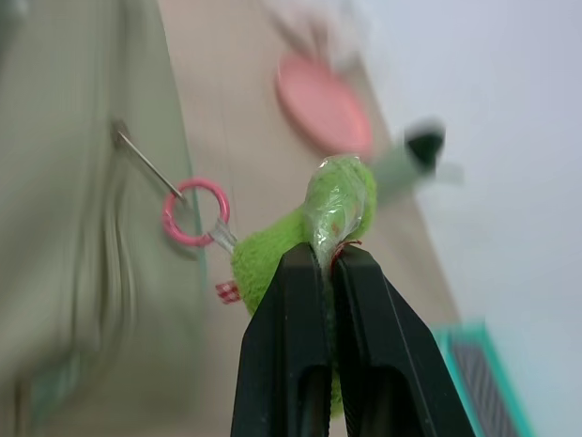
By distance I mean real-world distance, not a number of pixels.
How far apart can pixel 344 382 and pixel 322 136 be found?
475 mm

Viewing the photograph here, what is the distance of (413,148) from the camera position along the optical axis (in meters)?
0.472

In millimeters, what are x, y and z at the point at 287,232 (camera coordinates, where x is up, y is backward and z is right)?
(-4, -104, -1)

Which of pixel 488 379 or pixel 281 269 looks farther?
pixel 488 379

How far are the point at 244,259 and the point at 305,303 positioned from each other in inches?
1.82

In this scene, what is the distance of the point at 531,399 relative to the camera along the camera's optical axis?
472mm

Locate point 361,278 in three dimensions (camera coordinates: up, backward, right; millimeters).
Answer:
(-12, -75, 14)

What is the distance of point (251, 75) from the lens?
1.659ft

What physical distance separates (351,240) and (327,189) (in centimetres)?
1.5

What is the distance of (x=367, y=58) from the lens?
0.781 metres

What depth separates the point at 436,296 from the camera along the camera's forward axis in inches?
21.90

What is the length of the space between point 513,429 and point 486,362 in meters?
0.075

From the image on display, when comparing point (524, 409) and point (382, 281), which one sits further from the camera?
point (524, 409)

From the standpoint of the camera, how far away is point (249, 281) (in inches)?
4.17

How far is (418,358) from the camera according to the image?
0.204 ft

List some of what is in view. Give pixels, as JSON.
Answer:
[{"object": "green plush keychain", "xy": [276, 257]}, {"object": "pink ring", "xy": [195, 211]}]

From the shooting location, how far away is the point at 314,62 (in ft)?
1.998
